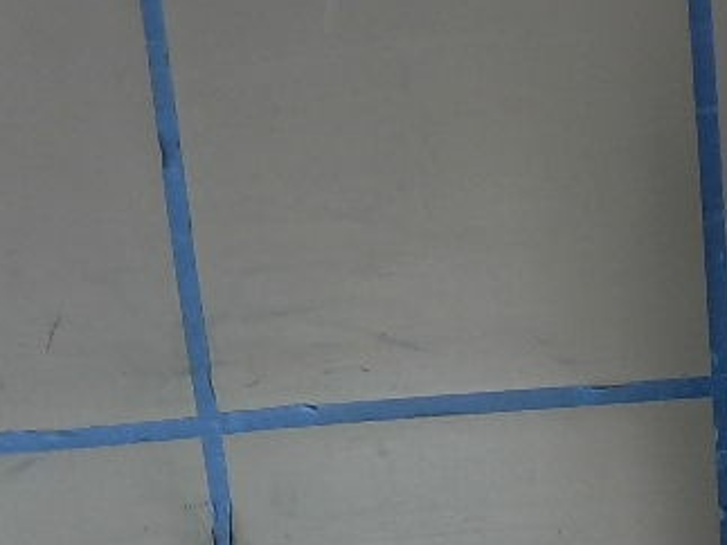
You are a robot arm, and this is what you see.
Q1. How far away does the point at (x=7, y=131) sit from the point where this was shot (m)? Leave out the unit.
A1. 0.504

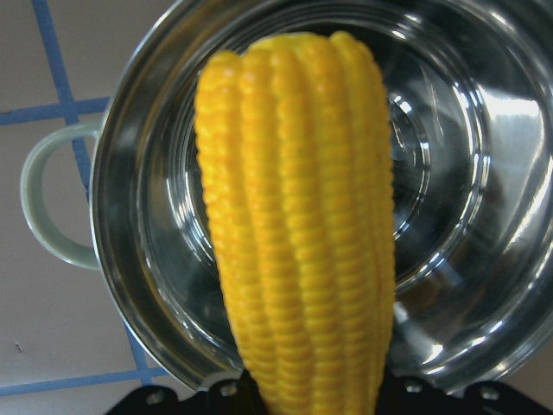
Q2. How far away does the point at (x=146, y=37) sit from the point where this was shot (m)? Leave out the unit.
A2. 0.152

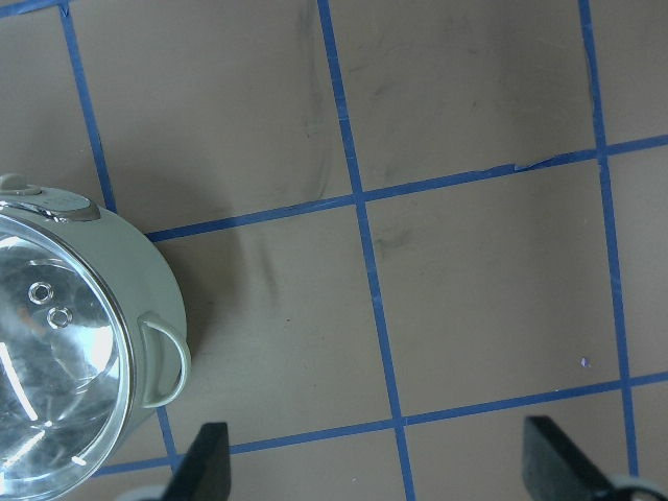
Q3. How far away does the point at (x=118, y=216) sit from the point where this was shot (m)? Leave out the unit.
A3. 0.444

